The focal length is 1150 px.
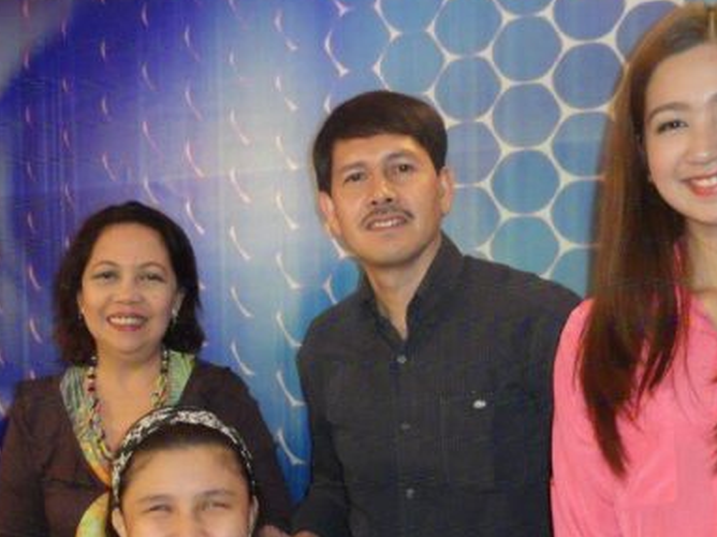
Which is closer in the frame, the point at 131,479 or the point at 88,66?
the point at 131,479

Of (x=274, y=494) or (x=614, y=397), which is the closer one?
(x=614, y=397)

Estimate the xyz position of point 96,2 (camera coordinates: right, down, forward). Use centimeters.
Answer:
(-76, -76, 336)

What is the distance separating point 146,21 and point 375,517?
1.77 meters

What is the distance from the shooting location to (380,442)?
6.84 feet

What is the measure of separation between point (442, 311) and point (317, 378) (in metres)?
0.32

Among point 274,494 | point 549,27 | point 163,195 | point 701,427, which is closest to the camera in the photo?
point 701,427

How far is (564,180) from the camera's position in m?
2.73

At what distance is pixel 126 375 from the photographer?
2.49 meters

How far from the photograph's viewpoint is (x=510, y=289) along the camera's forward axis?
209 cm

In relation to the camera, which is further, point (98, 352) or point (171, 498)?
point (98, 352)

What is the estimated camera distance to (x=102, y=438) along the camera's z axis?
8.07ft

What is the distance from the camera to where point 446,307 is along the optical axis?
6.86ft

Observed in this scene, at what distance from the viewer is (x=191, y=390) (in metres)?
2.49

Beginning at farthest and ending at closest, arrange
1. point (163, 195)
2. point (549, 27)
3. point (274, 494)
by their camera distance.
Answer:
point (163, 195) → point (549, 27) → point (274, 494)

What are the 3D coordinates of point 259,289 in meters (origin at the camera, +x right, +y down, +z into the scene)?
(-0.27, 0.06, 3.11)

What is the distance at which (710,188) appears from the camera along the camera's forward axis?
1.44m

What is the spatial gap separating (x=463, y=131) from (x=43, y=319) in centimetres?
142

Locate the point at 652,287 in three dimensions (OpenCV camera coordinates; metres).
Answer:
(0.38, 0.03, 1.51)

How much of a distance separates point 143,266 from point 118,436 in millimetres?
372

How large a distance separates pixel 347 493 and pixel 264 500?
165 millimetres

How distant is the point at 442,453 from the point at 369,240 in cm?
40

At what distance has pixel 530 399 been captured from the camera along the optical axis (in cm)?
203
